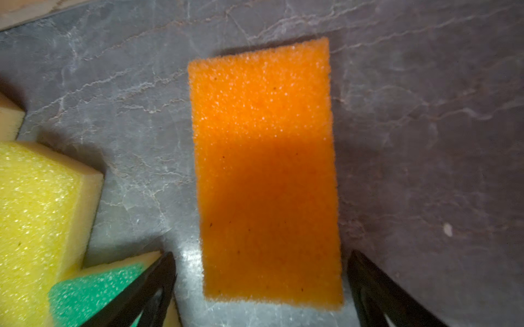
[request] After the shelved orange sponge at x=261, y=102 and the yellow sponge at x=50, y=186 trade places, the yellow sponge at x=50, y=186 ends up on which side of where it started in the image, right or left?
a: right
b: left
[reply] a
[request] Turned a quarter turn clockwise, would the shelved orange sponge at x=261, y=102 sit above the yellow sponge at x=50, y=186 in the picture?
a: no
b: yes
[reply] a
